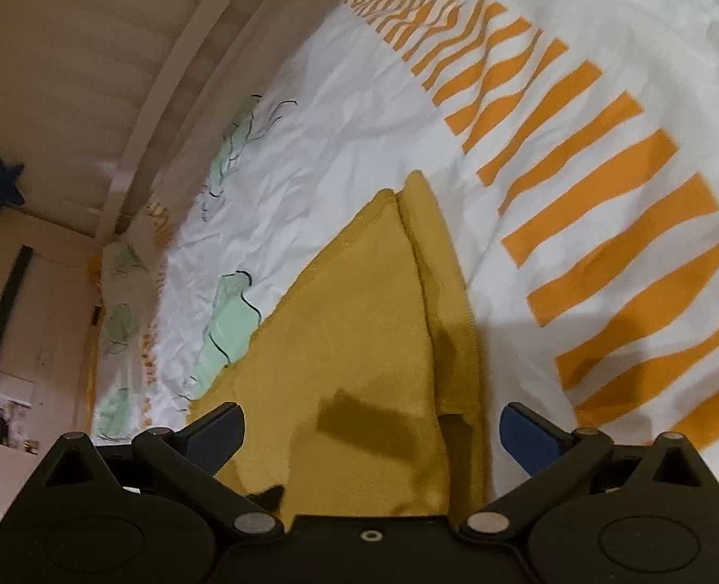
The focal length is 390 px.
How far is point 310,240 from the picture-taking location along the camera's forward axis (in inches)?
13.56

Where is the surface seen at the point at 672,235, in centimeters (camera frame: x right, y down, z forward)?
(11.7, -2.4, 11.5)

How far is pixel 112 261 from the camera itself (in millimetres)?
1135

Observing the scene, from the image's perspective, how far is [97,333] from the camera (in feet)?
3.589

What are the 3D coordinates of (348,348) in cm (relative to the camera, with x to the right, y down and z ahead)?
(-0.7, 3.5, 24.6)

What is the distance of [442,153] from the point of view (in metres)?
0.240

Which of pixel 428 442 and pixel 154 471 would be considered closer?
pixel 154 471

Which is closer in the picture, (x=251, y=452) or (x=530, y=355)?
(x=530, y=355)

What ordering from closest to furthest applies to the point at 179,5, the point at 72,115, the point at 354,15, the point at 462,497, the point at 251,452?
1. the point at 462,497
2. the point at 251,452
3. the point at 354,15
4. the point at 179,5
5. the point at 72,115

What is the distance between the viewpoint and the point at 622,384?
12.1 centimetres

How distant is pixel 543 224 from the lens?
16.6cm

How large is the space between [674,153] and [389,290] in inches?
6.62

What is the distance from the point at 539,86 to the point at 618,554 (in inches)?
8.84

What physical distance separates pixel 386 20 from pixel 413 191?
0.262 metres

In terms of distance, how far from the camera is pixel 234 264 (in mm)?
520

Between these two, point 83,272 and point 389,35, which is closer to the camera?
point 389,35

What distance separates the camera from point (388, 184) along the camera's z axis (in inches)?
10.80

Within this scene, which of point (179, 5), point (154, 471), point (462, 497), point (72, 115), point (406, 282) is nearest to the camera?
point (154, 471)

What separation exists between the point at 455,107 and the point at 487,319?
0.149 metres

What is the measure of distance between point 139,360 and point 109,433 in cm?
20.9

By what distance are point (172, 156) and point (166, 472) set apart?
1.209m

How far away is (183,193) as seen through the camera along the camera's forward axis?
0.986 m

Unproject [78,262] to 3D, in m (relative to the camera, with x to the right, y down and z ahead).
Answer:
(-1.074, -0.131, 1.239)
